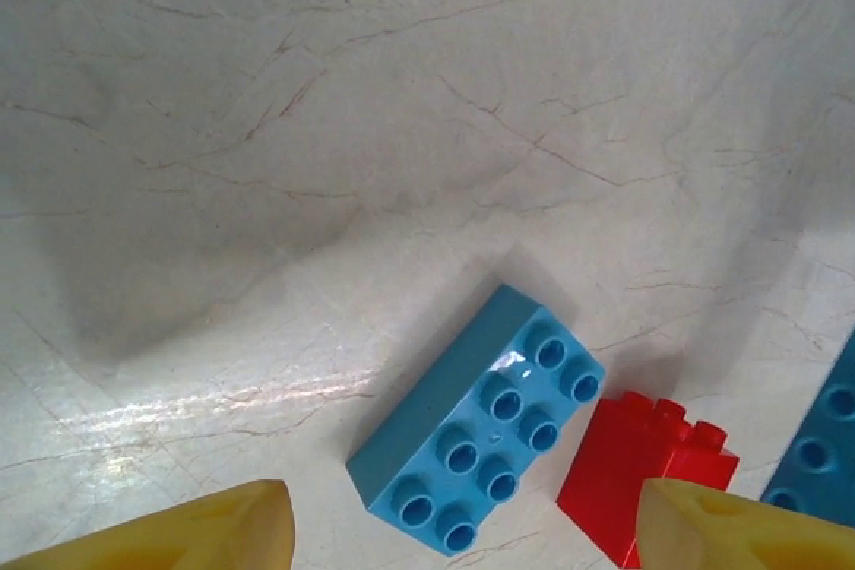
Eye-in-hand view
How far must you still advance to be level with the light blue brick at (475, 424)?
The light blue brick at (475, 424): 4.2 cm.
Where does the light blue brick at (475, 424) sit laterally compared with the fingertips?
That's 0.3 cm to the right.
